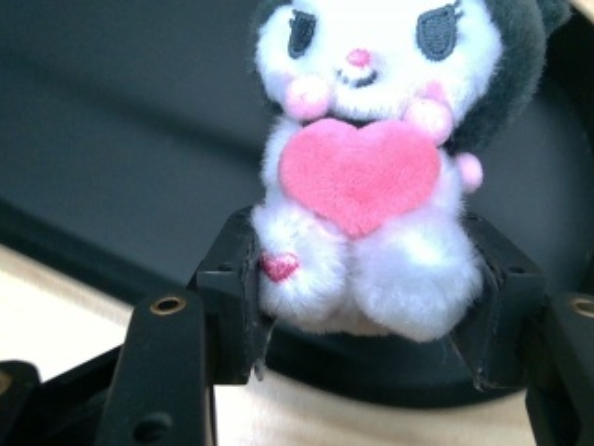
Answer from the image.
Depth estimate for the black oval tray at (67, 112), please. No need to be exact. 17 centimetres.
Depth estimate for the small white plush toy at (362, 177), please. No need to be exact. 7 centimetres.
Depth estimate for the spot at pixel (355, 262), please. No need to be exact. 7 centimetres.
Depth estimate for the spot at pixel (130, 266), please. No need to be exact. 16 centimetres.
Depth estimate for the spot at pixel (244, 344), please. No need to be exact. 8 centimetres.
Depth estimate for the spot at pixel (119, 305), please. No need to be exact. 15 centimetres.
